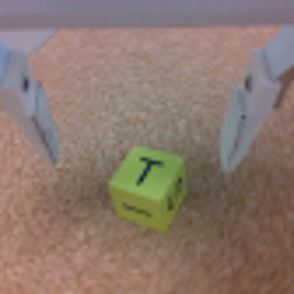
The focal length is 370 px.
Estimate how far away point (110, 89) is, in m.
0.340
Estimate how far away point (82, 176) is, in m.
0.268
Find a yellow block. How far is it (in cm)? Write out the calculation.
Location: (148, 187)
Edges: (136, 219), (159, 152)
Span in the image = √((159 − 136)² + (219 − 152)²) = 71 px
True span ≈ 4.2 cm
Distance from the camera = focal length × true span ÷ span in the image = 370 × 4.2 ÷ 71 = 21.9 cm
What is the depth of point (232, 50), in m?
0.361
